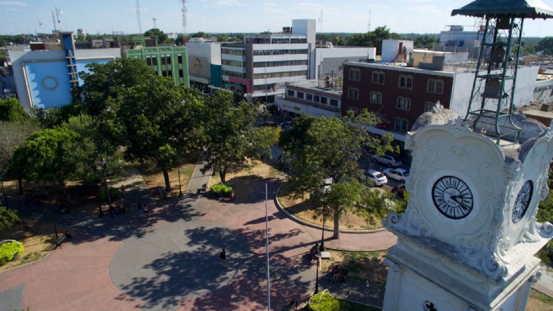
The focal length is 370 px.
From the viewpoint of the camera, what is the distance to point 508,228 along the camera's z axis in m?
12.6

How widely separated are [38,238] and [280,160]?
71.8ft

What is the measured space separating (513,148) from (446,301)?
6.25 metres

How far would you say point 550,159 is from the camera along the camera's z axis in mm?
13498

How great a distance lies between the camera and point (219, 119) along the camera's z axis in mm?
34474

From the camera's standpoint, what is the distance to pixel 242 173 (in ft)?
141

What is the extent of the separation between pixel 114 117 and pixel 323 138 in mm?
19267

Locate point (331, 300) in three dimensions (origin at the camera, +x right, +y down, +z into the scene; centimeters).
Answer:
(324, 853, 2158)

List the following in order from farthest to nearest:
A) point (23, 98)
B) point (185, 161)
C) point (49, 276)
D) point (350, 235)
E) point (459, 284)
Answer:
point (23, 98), point (185, 161), point (350, 235), point (49, 276), point (459, 284)

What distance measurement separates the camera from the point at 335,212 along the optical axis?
25892mm

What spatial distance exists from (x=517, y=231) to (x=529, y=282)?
333 cm

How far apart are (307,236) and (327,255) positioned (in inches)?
136

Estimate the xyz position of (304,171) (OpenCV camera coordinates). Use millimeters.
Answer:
(2076, 1137, 26731)

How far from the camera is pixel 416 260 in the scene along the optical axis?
14484 millimetres

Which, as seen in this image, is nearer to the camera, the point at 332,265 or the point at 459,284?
the point at 459,284

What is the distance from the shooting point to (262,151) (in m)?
36.1

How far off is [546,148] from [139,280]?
78.5 ft

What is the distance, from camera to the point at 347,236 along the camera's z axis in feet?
98.6

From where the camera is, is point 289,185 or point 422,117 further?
point 289,185

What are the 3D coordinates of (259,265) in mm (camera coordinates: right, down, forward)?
(-1208, 7776, 26281)

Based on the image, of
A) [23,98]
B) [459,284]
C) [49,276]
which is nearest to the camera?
[459,284]

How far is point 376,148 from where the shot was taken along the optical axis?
1084 inches

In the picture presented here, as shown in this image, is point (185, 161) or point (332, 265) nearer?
point (332, 265)
